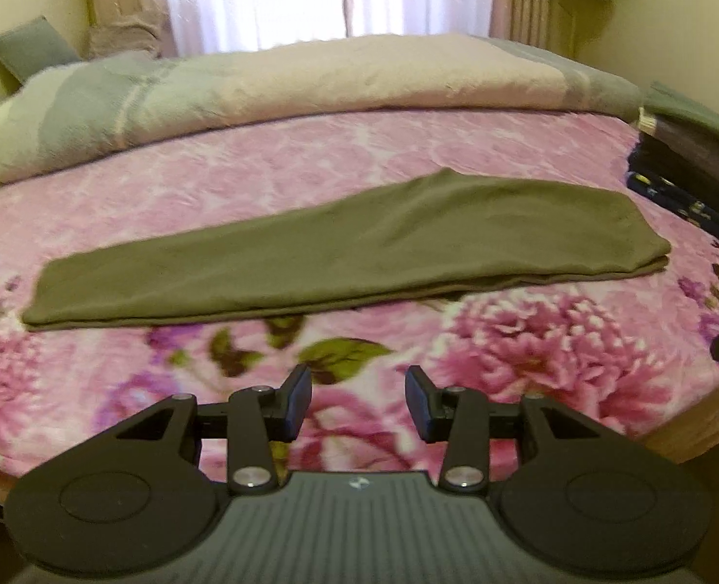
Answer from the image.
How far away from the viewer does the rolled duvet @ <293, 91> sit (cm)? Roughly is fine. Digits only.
69
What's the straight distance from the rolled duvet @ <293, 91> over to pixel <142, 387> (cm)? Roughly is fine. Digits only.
67
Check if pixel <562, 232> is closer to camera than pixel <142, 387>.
no
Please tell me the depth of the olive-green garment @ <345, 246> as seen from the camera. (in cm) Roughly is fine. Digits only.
39
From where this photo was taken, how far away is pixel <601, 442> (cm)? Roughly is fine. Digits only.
6
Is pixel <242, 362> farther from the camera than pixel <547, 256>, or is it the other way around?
pixel <547, 256>
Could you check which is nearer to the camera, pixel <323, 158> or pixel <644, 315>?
pixel <644, 315>
